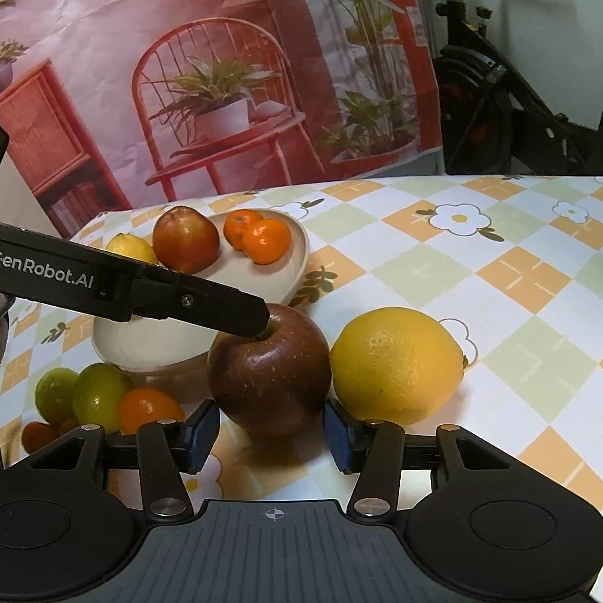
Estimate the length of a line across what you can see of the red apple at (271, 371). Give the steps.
Physical size ≈ 4.3 cm
Endpoints: (252, 338), (304, 426)
Apparent size = √((304 - 252)² + (426 - 338)²) = 102 px
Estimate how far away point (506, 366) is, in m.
0.162
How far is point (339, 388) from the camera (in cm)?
15.0
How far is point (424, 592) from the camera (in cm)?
3.5
